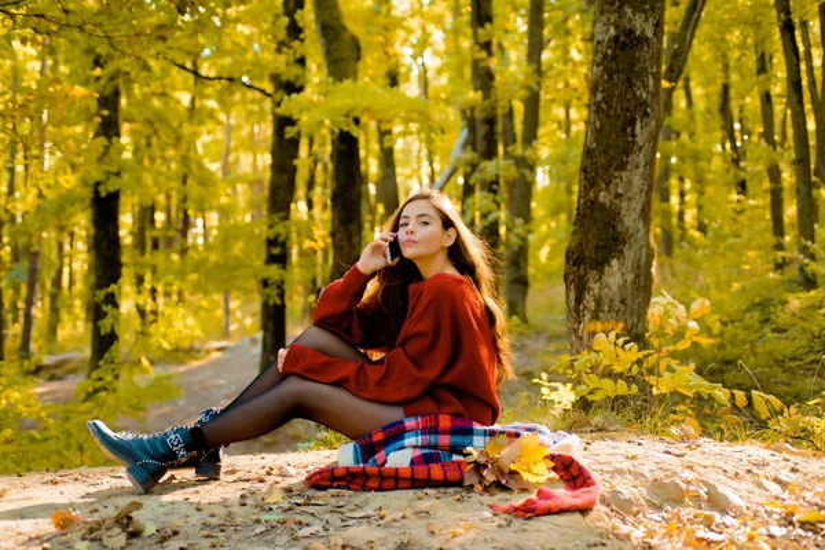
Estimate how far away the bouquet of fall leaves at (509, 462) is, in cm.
343.8
